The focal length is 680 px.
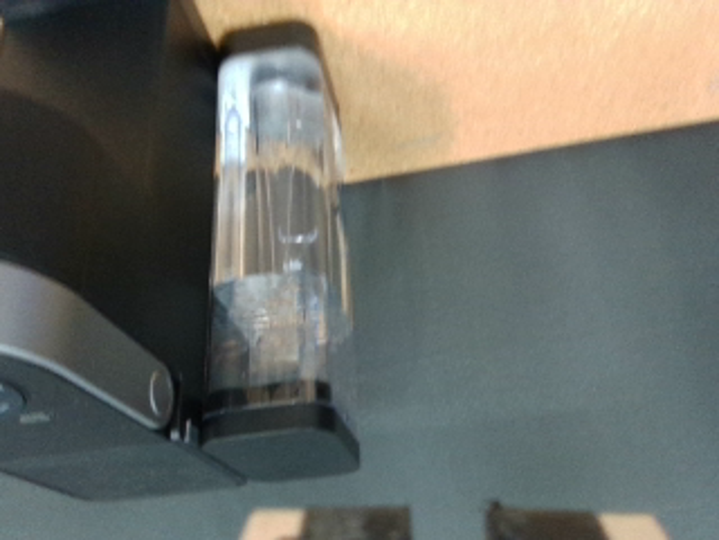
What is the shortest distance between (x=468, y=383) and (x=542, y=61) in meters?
0.275

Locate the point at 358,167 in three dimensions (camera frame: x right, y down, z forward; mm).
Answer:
(-13, -99, 675)

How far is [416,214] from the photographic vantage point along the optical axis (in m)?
0.671

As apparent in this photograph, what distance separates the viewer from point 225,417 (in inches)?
15.05

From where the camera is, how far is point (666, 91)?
0.611 m

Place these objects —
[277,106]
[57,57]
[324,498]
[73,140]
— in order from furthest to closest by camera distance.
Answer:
[324,498], [277,106], [57,57], [73,140]

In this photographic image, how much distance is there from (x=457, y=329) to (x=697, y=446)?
0.683 ft

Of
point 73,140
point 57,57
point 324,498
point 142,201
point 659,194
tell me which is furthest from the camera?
point 659,194

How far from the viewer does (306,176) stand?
0.473m

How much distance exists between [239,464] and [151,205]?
16.7cm

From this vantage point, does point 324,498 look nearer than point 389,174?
Yes

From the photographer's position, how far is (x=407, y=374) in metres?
0.599

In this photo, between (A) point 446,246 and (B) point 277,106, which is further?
(A) point 446,246

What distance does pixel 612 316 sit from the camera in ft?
1.941

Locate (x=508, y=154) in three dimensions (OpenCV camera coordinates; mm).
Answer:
(135, -112, 674)

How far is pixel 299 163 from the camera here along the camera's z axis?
0.477 metres

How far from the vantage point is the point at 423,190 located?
0.681m

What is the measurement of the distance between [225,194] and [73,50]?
12.8 centimetres

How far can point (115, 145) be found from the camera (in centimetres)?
39.4

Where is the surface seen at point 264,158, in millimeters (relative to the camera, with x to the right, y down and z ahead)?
(-74, -76, 475)

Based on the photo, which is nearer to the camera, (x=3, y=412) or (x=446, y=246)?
(x=3, y=412)

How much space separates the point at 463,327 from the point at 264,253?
239 mm

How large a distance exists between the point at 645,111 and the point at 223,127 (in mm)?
387
